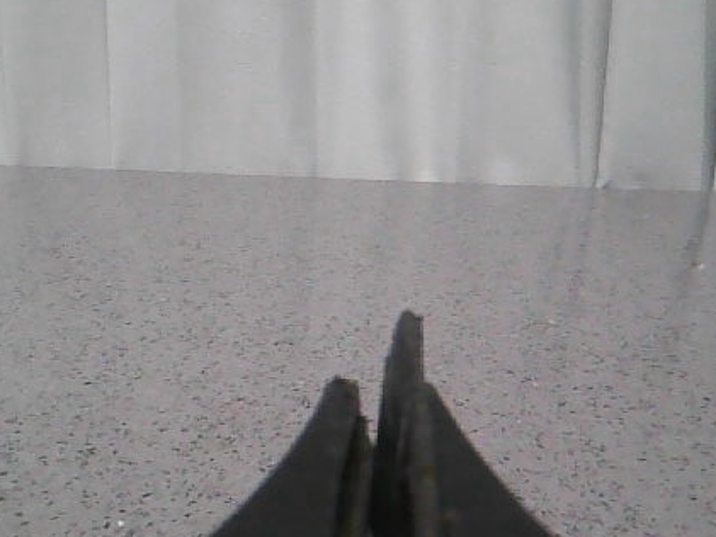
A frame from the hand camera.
<question>Given pixel 85,395 and pixel 507,342, return the one farther from the camera.</question>
<answer>The farther one is pixel 507,342.</answer>
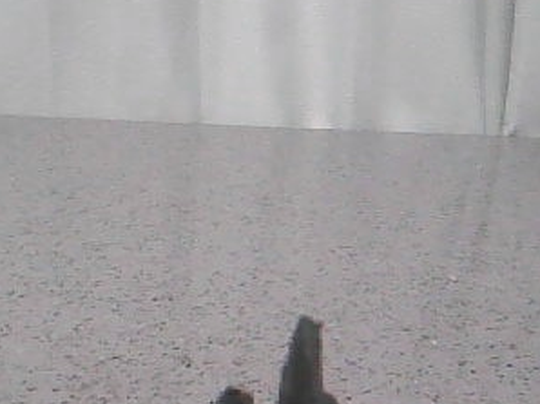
<question>Given pixel 363,9 and pixel 144,308, return the one farther from the camera.</question>
<answer>The farther one is pixel 363,9.</answer>
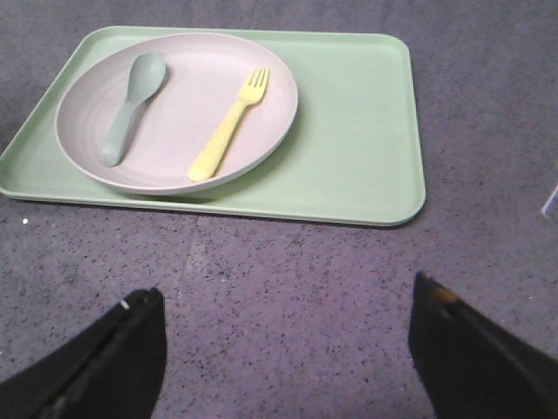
<question>Given pixel 28,240 and pixel 310,348, return the one farther from the camera.</question>
<answer>The farther one is pixel 28,240.</answer>
